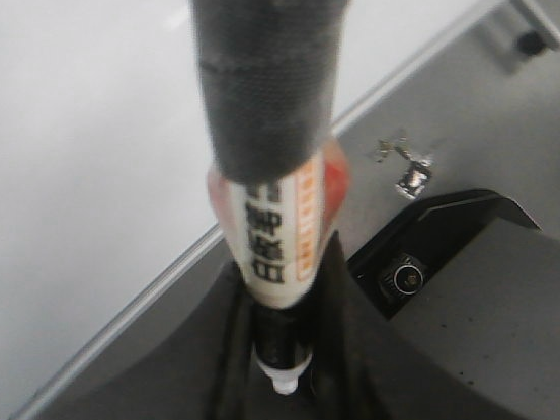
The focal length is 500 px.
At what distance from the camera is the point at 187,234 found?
1.134ft

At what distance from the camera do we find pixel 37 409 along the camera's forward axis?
1.199ft

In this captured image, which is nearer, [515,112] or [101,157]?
[101,157]

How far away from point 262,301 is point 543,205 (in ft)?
3.79

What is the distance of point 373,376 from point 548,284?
2.247 ft

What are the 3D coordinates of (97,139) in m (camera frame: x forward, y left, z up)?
(0.252, 0.092, 0.036)

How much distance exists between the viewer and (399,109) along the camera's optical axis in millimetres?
1085

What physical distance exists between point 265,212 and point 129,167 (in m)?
0.21

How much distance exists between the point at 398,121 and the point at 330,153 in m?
1.05

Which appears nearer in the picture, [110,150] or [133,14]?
[133,14]

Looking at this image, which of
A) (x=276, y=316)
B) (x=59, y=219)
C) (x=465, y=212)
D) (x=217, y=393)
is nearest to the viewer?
(x=217, y=393)

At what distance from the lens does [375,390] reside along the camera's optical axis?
6.9 centimetres

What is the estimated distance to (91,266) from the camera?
12.17 inches

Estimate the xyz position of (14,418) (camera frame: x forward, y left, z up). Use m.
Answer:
(0.350, 0.181, -0.142)

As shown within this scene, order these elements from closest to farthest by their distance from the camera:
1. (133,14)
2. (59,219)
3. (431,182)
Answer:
1. (133,14)
2. (59,219)
3. (431,182)

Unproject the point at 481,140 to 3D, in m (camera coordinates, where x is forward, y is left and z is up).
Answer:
(1.096, -0.447, 0.155)

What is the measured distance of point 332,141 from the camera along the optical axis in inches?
3.45

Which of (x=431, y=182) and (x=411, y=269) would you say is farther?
(x=431, y=182)

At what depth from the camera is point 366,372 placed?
74 millimetres

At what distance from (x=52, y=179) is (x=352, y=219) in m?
0.86

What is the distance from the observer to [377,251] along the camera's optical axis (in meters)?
1.03

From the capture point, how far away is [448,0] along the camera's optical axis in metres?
0.35
